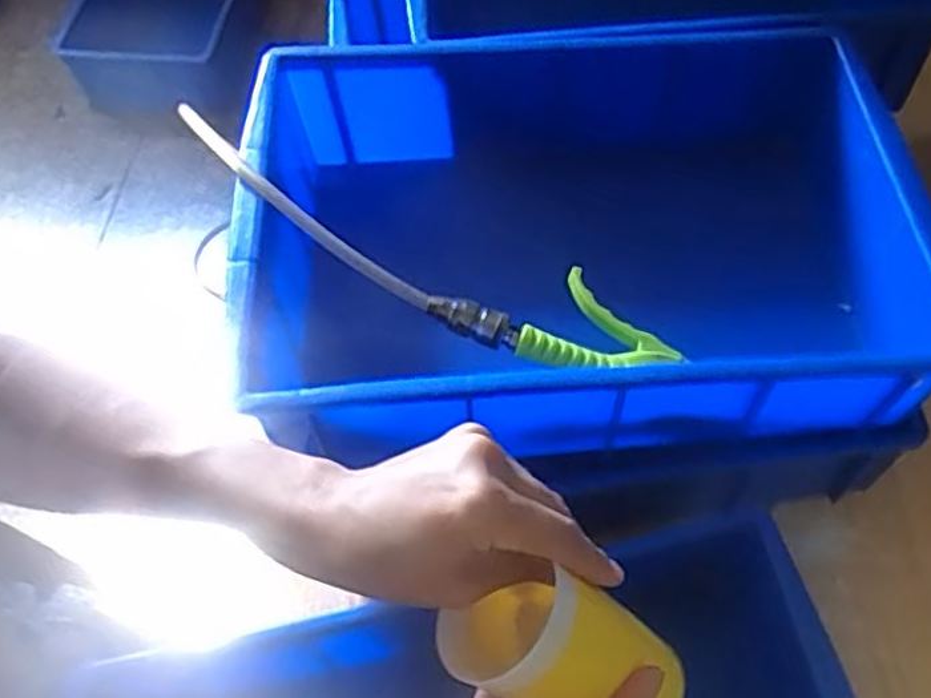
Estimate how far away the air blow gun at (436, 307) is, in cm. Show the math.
Endpoints: (214, 155), (682, 354)
Real span ≈ 30.7 cm
Span in the image = √((682 − 214)² + (354 − 155)²) = 509 px
Focal length ≈ 790 px
Depth = focal length × real span ÷ span in the image = 790 × 30.7 ÷ 509 = 47.6 cm
